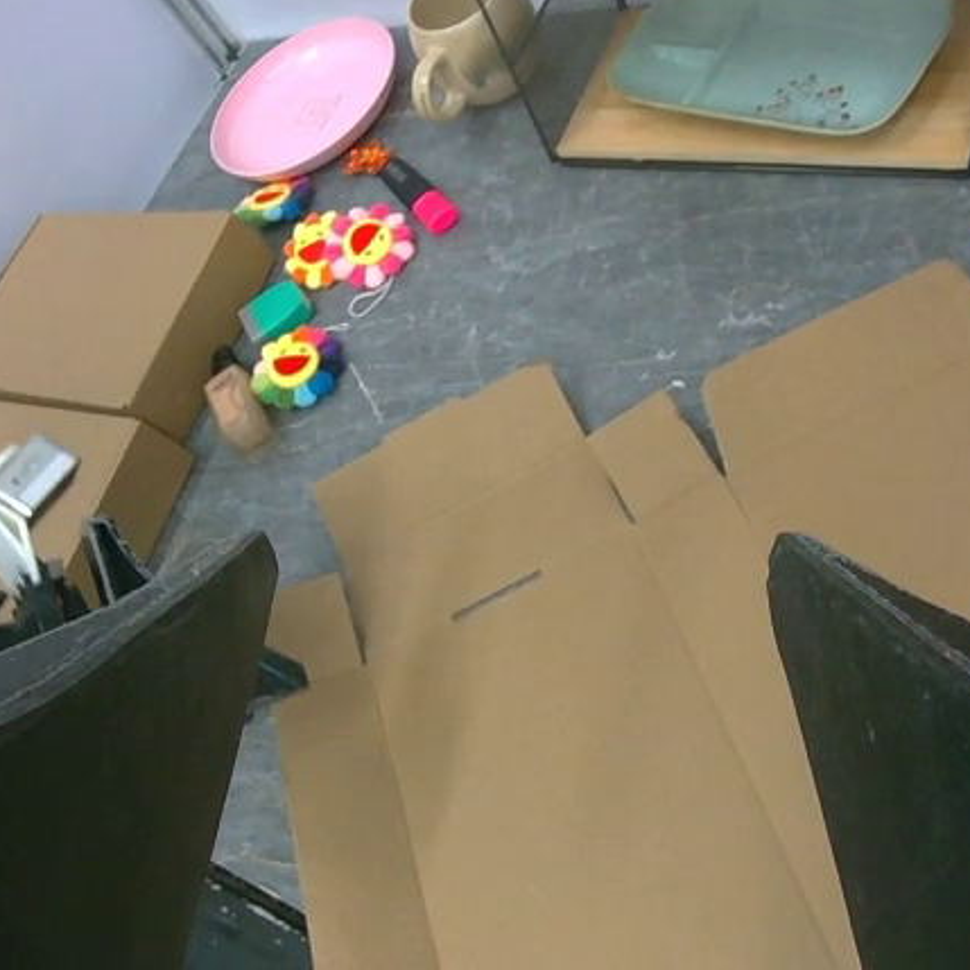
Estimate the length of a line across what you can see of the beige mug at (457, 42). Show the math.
Real size ≈ 9.2 cm
Edge pixels: (412, 42), (530, 42)
Size in the image = 530 − 412 = 118 px
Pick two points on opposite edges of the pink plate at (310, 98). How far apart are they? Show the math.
Real size ≈ 19.5 cm
Edge pixels: (234, 173), (383, 25)
Size in the image = √((383 − 234)² + (173 − 25)²) = 210 px
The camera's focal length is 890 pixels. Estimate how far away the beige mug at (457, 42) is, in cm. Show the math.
Distance from the camera = focal length × real size / size in the image = 890 × 9.2 / 118 = 69.4 cm
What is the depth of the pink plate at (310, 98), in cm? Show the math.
Distance from the camera = focal length × real size / size in the image = 890 × 19.5 / 210 = 82.6 cm
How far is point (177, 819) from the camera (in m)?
0.110
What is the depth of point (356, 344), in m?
0.666
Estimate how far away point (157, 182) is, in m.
0.941
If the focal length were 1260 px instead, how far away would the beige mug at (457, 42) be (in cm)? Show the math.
Distance from the camera = focal length × real size / size in the image = 1260 × 9.2 / 118 = 98.2 cm
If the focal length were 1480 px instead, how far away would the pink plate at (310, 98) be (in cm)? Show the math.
Distance from the camera = focal length × real size / size in the image = 1480 × 19.5 / 210 = 137.4 cm
